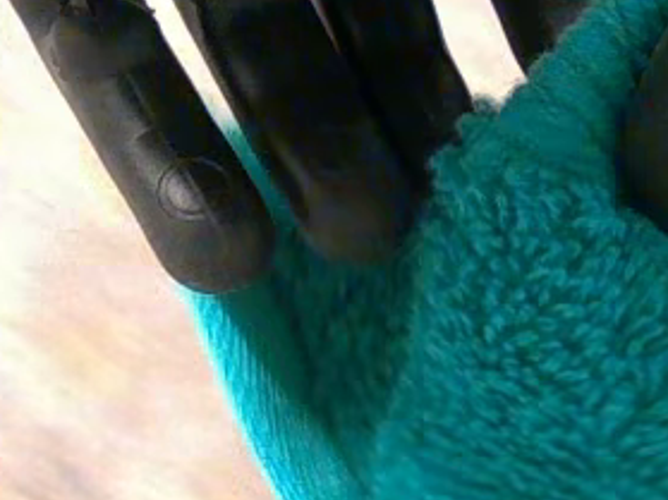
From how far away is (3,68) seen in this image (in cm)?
56.3

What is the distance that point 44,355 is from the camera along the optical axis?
1.823 feet

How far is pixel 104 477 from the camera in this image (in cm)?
55.2

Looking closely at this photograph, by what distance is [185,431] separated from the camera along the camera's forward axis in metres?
0.55

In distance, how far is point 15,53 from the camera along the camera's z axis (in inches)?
22.15

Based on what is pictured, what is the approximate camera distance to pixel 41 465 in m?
0.55

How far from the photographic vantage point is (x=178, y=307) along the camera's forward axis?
554 millimetres

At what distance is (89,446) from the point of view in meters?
0.55
